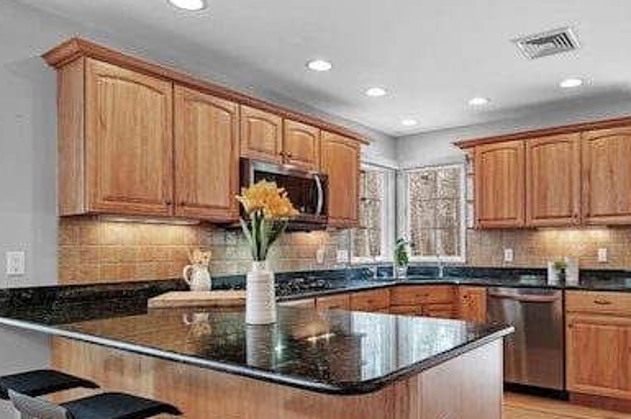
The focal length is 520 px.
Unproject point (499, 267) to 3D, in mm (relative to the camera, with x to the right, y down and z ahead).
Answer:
(1836, 579, 4913)

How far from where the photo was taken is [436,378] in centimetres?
145

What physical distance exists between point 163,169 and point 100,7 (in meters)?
0.87

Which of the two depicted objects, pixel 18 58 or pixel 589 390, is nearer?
pixel 18 58

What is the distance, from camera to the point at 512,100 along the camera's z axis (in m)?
4.38

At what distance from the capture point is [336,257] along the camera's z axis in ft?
16.2

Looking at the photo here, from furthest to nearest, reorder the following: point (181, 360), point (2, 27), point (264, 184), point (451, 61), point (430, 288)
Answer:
point (430, 288)
point (451, 61)
point (2, 27)
point (264, 184)
point (181, 360)

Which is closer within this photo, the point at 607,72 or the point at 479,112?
the point at 607,72

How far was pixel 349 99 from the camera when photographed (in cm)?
448

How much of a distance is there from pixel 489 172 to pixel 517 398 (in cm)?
204

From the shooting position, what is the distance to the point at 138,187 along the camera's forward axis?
306 centimetres

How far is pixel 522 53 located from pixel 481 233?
2173 millimetres

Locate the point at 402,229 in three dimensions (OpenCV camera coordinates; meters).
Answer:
(0.99, 0.24, 5.71)

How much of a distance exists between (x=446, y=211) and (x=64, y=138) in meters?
3.69

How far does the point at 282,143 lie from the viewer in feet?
12.9

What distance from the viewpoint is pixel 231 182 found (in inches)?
140

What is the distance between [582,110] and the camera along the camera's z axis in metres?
4.40

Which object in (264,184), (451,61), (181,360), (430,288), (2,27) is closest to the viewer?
(181,360)

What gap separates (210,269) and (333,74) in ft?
5.48

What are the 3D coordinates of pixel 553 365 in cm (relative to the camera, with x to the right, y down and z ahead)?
(194, 127, 388)

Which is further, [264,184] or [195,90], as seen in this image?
[195,90]

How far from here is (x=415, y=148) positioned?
5.68 meters

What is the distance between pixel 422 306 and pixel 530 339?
3.23 feet
